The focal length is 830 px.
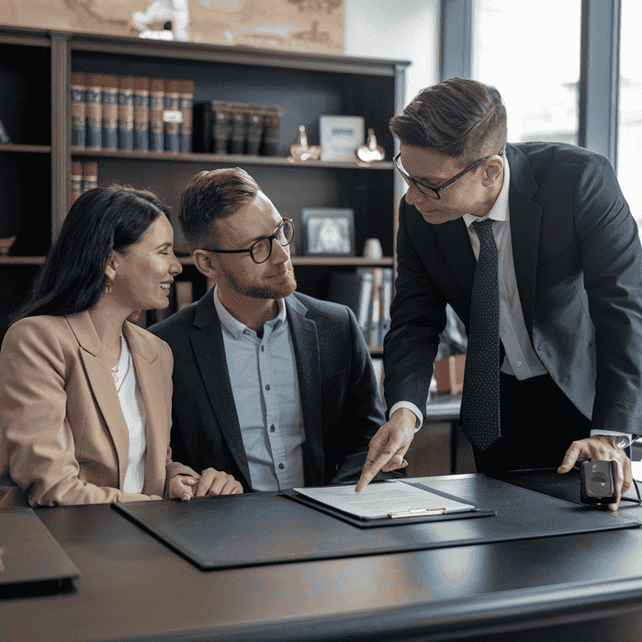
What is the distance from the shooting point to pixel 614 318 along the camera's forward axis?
1.69 metres

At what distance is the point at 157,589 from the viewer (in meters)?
1.00

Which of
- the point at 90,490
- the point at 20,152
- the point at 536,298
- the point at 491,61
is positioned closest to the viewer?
the point at 90,490

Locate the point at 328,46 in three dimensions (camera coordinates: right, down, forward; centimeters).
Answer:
(3, -130, 390)

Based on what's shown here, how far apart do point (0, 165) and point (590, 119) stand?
245 centimetres

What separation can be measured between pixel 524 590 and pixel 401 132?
3.48ft

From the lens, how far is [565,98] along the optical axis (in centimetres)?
360

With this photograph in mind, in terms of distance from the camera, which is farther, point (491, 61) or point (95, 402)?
point (491, 61)

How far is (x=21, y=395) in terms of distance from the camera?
1.56 metres

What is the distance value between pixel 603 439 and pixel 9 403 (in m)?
1.13

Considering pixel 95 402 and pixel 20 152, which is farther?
pixel 20 152

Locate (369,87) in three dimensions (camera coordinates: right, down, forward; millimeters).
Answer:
(231, -1109, 3935)

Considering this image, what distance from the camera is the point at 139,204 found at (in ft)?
5.90

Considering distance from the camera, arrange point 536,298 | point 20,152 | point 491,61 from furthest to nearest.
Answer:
point 491,61 → point 20,152 → point 536,298

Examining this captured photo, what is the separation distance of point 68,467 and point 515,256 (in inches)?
41.4

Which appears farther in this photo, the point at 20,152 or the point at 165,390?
the point at 20,152

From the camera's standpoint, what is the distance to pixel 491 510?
1.39 m

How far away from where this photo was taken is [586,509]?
1431 mm

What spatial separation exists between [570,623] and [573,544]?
0.18 meters

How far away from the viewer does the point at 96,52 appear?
341 centimetres

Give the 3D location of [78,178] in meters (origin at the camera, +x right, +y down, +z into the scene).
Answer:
(-0.99, -0.58, 3.38)

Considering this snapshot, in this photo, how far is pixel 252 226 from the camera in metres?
1.93

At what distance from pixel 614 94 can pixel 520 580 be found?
282 cm
